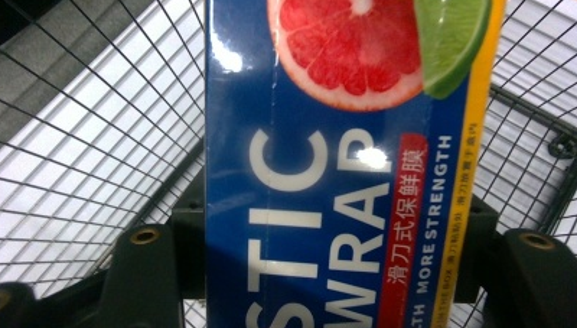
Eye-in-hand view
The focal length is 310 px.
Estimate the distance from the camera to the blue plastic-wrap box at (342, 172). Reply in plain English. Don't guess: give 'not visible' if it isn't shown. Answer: About 5.2 centimeters from the camera.
